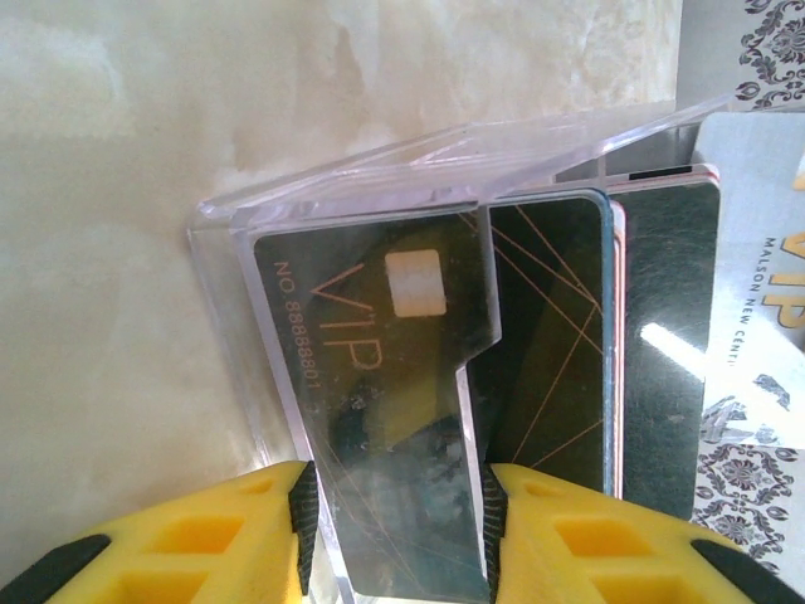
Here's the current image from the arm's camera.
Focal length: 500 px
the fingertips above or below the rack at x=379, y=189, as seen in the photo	below
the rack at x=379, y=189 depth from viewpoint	79 millimeters
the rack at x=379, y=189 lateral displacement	3 millimeters left
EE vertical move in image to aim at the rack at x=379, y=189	up
